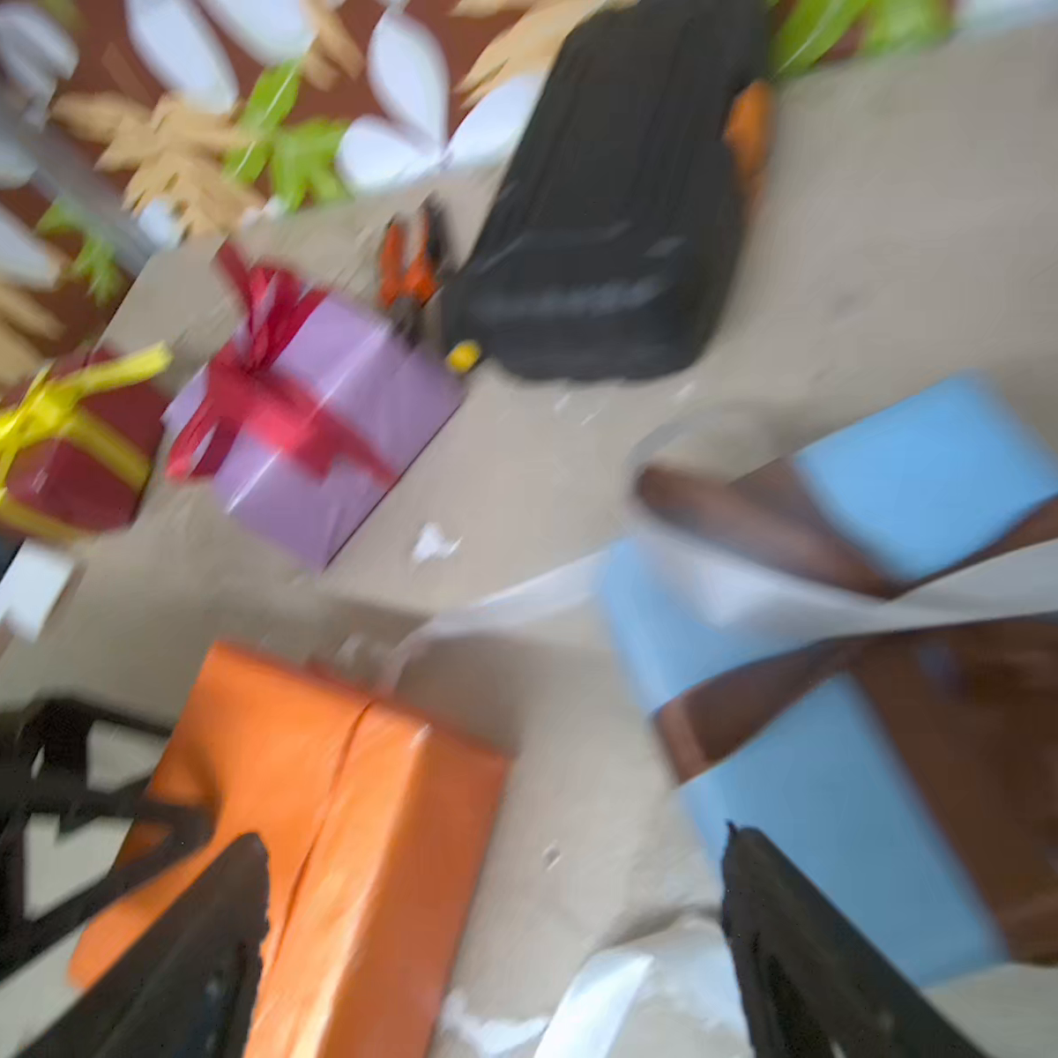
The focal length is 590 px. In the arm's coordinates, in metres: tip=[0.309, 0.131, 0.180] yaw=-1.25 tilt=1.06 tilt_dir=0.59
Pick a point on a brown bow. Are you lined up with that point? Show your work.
Brown bow: at (949, 668)
Spot straight below the gripper: (685, 893)
Gap right in the image ≈ 0.086 m
Gap up in the image ≈ 0.044 m
Image right, in the arm's axes = (cos(yaw), sin(yaw)) = (cos(-1.25), sin(-1.25)) = (0.315, -0.949)
Image up, in the arm's axes = (-sin(yaw), cos(yaw)) = (0.949, 0.315)
Move = gap right * image right + gap up * image up = 0.086 * (0.315, -0.949) + 0.044 * (0.949, 0.315) = (0.069, -0.068) m
Target = tip + move = (0.309, 0.131) + (0.069, -0.068) = (0.378, 0.063) m
Distance to move = sqrt(0.069^2 + (-0.068)^2) = 0.097 m
Lined up (within 0.02 m)? 0.097 >= 0.02, so no
